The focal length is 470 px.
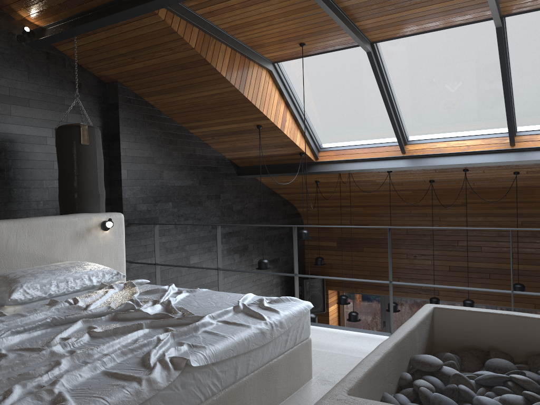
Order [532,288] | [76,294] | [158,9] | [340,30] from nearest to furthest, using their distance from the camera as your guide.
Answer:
[76,294] < [158,9] < [340,30] < [532,288]

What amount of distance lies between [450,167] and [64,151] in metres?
4.53

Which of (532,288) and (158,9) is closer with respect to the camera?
(158,9)

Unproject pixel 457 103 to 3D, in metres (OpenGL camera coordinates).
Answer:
(2.27, 1.18, -5.64)

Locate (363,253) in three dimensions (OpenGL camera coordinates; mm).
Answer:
(1789, -1001, -8940)

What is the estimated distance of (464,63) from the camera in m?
5.18

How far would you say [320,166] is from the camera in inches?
273

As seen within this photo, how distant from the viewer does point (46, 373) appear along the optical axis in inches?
63.3

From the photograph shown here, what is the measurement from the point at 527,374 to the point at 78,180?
391 cm

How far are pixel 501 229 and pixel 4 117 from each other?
4628mm

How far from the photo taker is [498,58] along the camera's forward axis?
5.01m

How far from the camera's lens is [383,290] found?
28.7 ft

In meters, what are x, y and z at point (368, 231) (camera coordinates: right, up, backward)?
(1.87, -0.56, -8.87)

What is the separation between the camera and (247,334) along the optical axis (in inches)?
81.6

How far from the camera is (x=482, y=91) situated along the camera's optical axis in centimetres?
540

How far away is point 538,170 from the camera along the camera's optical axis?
6.03 metres

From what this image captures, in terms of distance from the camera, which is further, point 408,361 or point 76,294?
point 76,294

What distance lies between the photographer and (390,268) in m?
4.02

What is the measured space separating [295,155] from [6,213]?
150 inches

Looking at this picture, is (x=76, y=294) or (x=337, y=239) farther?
(x=337, y=239)

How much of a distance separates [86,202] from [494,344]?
3.64 metres

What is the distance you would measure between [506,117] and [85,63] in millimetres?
4937

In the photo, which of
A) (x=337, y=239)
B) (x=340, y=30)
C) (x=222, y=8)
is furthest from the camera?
(x=337, y=239)
